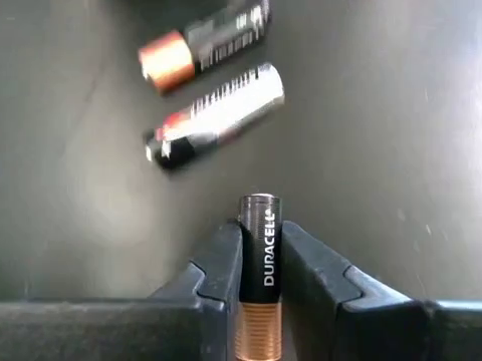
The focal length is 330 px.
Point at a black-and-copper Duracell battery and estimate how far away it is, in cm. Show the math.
Pixel: (188, 50)
Endpoints: (197, 21), (218, 62)
Size in pixels = √((218 - 197)² + (62 - 21)²) = 46 px
Physical size ≈ 1.6 cm
Depth = focal length · physical size / size in pixels = 330 · 1.6 / 46 = 11.5 cm
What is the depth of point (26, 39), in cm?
12.5
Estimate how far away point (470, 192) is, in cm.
12.2
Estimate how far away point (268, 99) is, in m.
0.120
